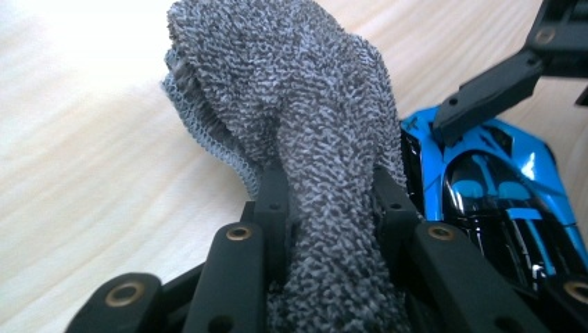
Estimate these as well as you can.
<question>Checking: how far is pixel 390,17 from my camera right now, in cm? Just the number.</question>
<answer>19.5</answer>
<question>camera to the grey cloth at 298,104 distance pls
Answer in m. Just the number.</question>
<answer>0.080</answer>
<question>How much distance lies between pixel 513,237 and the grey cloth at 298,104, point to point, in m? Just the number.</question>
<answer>0.085</answer>
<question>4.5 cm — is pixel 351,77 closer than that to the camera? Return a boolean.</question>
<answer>False</answer>
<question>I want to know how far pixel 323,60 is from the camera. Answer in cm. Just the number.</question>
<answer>8.5</answer>
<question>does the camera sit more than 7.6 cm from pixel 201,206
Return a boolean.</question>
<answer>True</answer>
